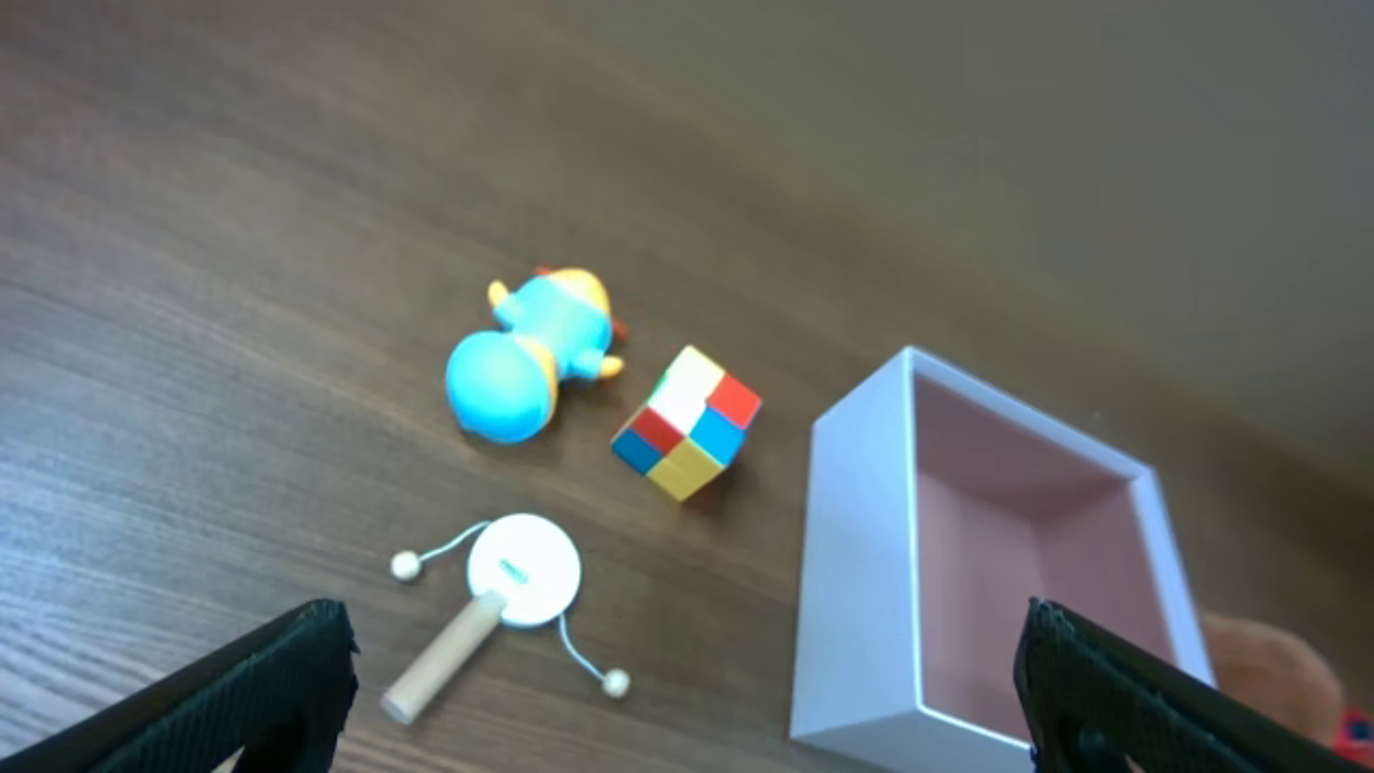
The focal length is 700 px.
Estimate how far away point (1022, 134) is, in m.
0.556
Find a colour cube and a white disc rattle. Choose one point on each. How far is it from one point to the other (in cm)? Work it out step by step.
Colour cube: pixel (679, 439), depth ~ 33.9 cm
White disc rattle: pixel (522, 561), depth ~ 31.1 cm
Gap in the image plane ~ 8.7 cm
Depth gap = 33.9 - 31.1 = 2.8 cm
Total distance = sqrt(gap in the image plane**2 + depth gap**2) = sqrt(8.7**2 + 2.8**2) = 9.1 cm
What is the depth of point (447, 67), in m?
0.470
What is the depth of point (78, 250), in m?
0.305
